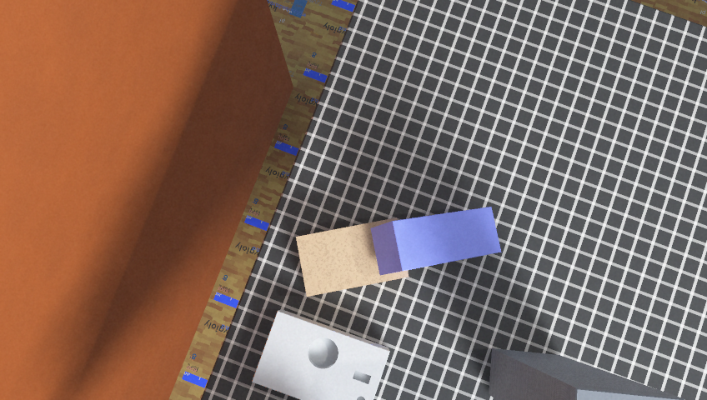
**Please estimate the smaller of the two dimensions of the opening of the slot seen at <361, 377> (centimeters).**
0.8cm.

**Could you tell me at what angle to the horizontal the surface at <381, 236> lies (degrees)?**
62°.

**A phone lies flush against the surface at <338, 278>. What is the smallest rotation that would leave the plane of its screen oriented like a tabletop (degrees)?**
0°.

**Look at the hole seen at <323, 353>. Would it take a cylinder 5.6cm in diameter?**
No.

